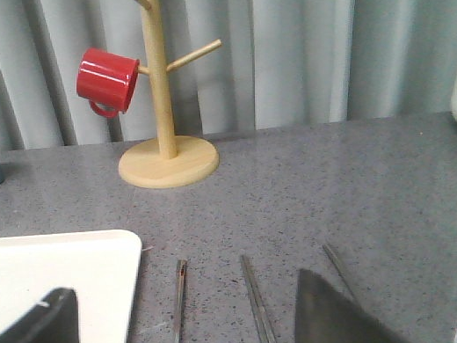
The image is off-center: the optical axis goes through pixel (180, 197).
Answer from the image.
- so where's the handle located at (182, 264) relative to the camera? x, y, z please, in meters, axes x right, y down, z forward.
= (0.001, 0.069, 0.445)
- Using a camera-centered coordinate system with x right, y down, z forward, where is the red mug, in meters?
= (-0.093, -0.148, 0.546)
